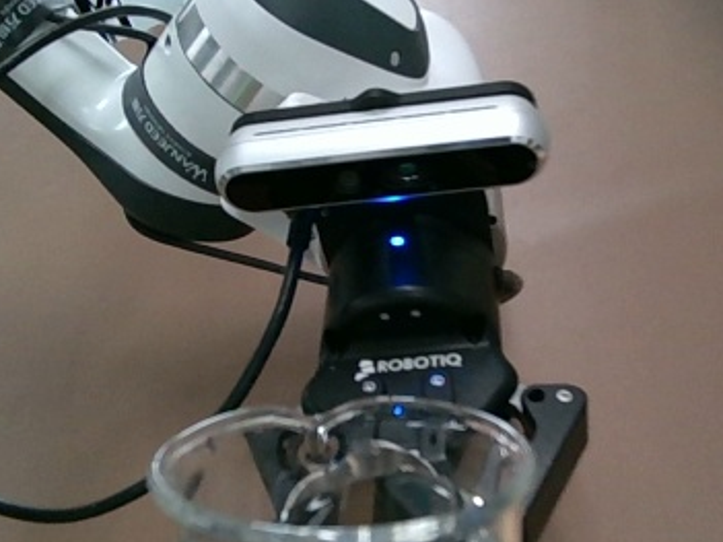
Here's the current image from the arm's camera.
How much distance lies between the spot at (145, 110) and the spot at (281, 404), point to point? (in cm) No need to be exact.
22 centimetres
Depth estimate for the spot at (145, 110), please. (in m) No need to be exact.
0.36 metres
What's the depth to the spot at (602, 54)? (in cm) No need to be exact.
75 centimetres
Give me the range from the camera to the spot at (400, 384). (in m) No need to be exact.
0.23 metres
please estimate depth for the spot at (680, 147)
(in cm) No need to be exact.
59 centimetres
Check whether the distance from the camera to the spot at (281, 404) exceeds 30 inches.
No
